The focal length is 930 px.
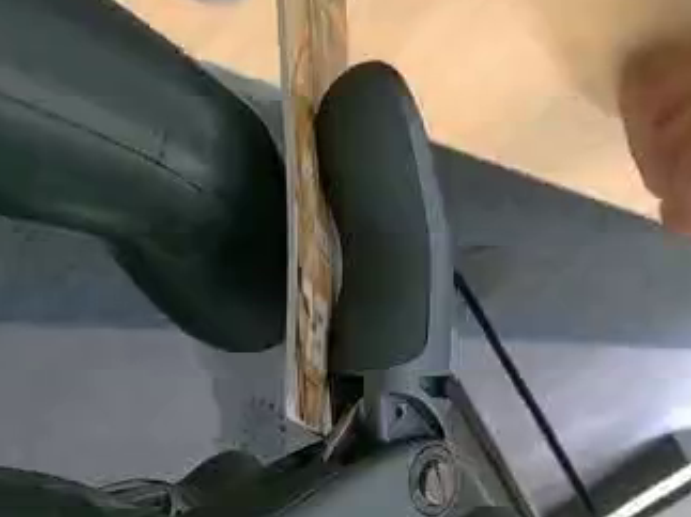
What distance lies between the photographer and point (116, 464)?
2350 millimetres

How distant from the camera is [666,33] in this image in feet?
1.202

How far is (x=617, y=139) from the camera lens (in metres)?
0.422

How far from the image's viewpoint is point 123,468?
7.818ft
